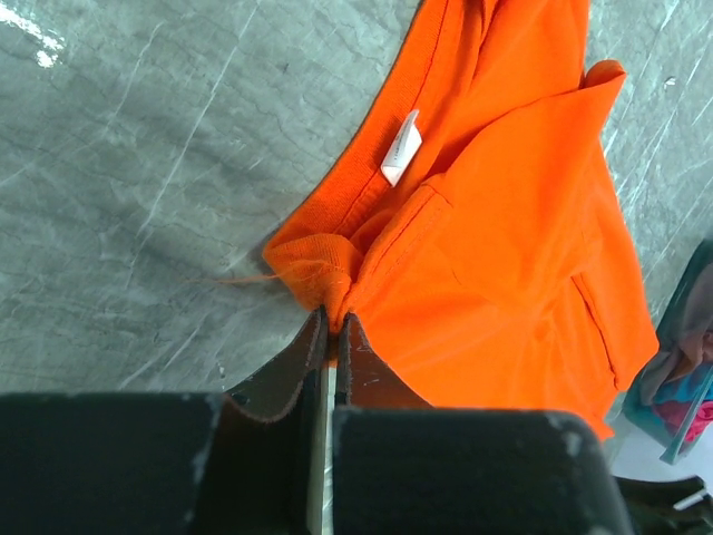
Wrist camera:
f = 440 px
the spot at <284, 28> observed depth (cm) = 15.2
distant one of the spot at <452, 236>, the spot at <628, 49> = spot at <628, 49>
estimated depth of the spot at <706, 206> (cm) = 59.2
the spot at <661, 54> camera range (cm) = 34.6
